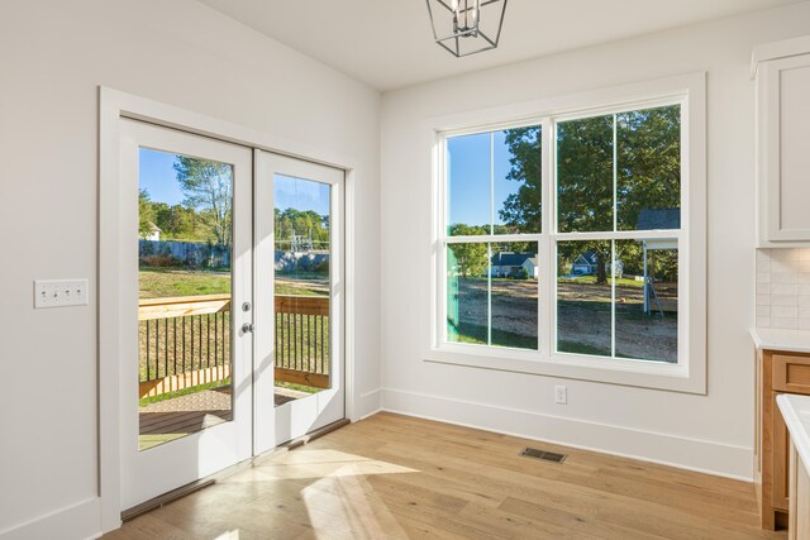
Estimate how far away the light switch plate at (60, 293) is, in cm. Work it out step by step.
Endpoints: (33, 294), (88, 292)
Actual size ~ 25.4 cm
Apparent size = sqrt((88 - 33)**2 + (294 - 292)**2) = 55 px
Focal length ~ 500 px
Depth = focal length * actual size / apparent size = 500 * 25.4 / 55 = 230.9 cm
